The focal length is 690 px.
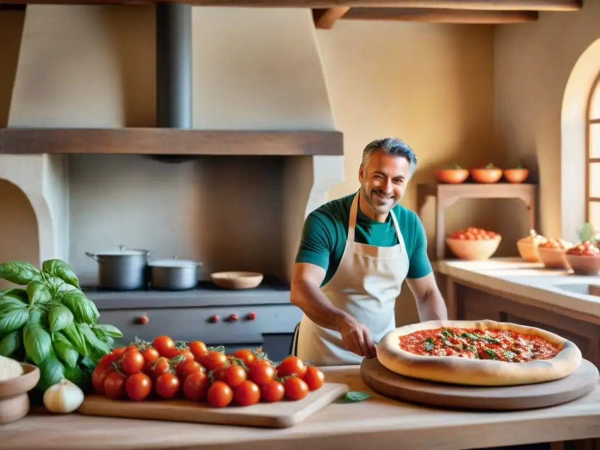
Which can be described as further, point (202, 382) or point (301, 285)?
point (301, 285)

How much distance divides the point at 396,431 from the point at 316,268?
2.88 feet

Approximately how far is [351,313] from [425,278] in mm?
291

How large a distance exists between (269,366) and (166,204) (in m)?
2.86

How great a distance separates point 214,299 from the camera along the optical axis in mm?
3639

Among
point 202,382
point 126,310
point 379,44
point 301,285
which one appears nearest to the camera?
point 202,382

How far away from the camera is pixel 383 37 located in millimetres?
4441

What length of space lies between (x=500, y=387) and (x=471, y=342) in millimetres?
269

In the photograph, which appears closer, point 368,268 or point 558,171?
point 368,268

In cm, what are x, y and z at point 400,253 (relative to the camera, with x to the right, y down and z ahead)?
(35, 10, 242)

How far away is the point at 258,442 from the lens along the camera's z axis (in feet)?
4.63

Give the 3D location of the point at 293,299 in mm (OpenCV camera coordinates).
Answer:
(-22, 243, 2258)

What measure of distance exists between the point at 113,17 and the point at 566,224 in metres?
2.82

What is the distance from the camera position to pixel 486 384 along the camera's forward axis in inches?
64.1

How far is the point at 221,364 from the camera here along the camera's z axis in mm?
1599

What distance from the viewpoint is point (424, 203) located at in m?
4.44

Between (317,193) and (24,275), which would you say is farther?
(317,193)

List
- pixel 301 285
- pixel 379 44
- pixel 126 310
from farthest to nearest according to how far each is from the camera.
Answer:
1. pixel 379 44
2. pixel 126 310
3. pixel 301 285

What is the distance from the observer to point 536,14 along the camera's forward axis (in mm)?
4113

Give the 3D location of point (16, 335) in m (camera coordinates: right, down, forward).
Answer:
(-0.66, 0.26, 1.62)

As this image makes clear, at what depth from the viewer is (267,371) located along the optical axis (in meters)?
1.57

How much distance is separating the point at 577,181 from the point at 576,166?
0.09 m

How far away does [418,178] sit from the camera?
4539 millimetres
